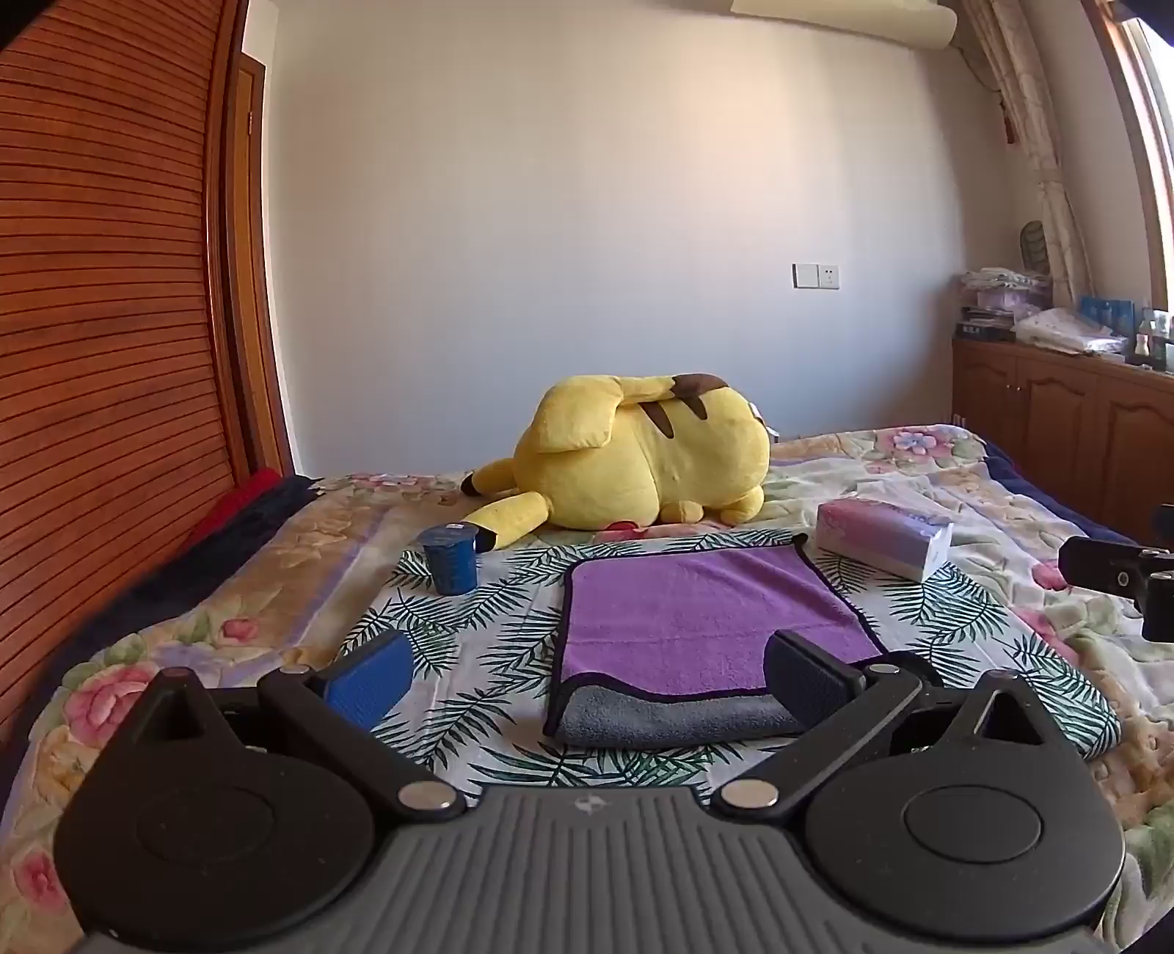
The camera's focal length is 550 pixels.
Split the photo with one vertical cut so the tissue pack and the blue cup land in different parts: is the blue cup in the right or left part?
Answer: left
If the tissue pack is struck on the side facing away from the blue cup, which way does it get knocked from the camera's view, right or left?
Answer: left
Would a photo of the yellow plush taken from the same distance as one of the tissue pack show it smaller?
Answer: no
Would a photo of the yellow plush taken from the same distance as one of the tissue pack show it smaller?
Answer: no
